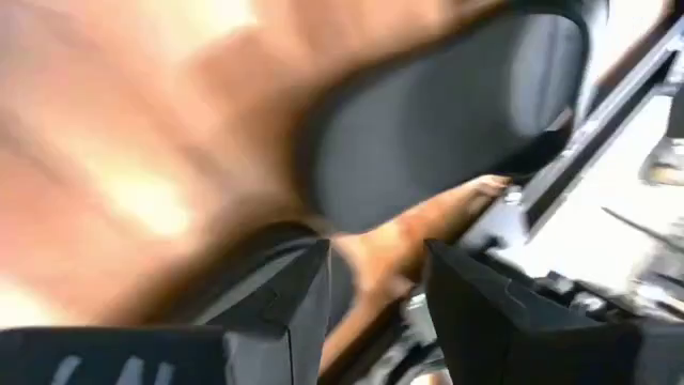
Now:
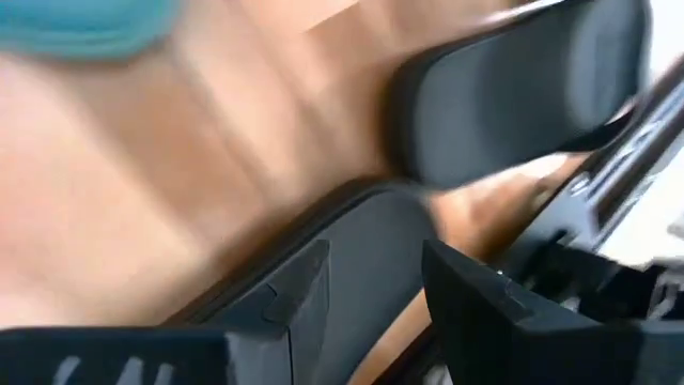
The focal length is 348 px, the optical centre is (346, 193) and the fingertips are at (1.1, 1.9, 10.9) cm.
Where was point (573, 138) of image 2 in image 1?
[512, 150]
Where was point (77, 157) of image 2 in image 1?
out of view
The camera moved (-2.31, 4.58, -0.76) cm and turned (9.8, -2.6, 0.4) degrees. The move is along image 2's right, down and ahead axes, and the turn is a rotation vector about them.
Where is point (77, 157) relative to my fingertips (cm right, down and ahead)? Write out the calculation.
In image 1: out of view, so can't triangulate
Estimated depth ~ 13.1 cm
Right of the camera ~ -10.3 cm
Down from the camera ~ -1.4 cm
Offset = (right, down, depth) - fingertips = (-10.3, -1.4, 13.1) - (1.1, 1.9, 10.9) = (-11.4, -3.3, 2.2) cm
Would closing now pinch that exact spot? no
